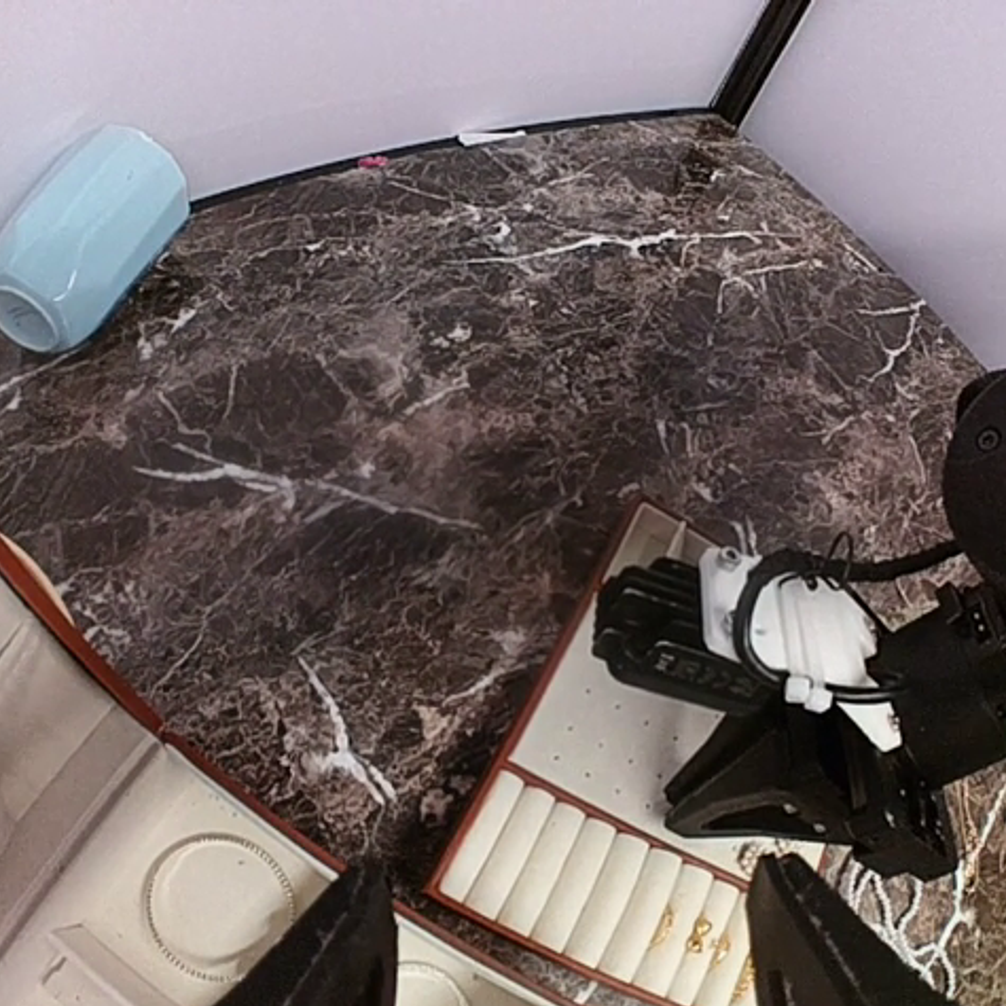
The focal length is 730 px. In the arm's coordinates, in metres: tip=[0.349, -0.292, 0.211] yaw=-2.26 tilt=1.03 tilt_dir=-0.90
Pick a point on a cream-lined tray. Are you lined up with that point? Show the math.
Cream-lined tray: at (564, 858)
Spot straight below the gripper: (410, 912)
Gap right in the image ≈ 0.055 m
Gap up in the image ≈ 0.023 m
Image right, in the arm's axes = (cos(yaw), sin(yaw)) = (cos(-2.26), sin(-2.26)) = (-0.636, -0.772)
Image up, in the arm's axes = (-sin(yaw), cos(yaw)) = (0.772, -0.636)
Move = gap right × image right + gap up × image up = 0.055 × (-0.636, -0.772) + 0.023 × (0.772, -0.636) = (-0.017, -0.057) m
New position = tip + move = (0.349, -0.292) + (-0.017, -0.057) = (0.332, -0.349) m
Distance to move = √((-0.017)² + (-0.057)²) = 0.059 m
Lined up (within 0.02 m)? 0.059 ≥ 0.02, so no
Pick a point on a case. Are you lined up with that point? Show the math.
Case: at (90, 873)
Spot straight below the gripper: (410, 912)
Gap right in the image ≈ -0.117 m
Gap up in the image ≈ -0.003 m
Image right, in the arm's axes = (cos(yaw), sin(yaw)) = (cos(-2.26), sin(-2.26)) = (-0.636, -0.772)
Image up, in the arm's axes = (-sin(yaw), cos(yaw)) = (0.772, -0.636)
Move = gap right × image right + gap up × image up = -0.117 × (-0.636, -0.772) + (-0.003) × (0.772, -0.636) = (0.072, 0.092) m
New position = tip + move = (0.349, -0.292) + (0.072, 0.092) = (0.421, -0.200) m
Distance to move = √(0.072² + 0.092²) = 0.117 m
Lined up (within 0.02 m)? 0.117 ≥ 0.02, so no
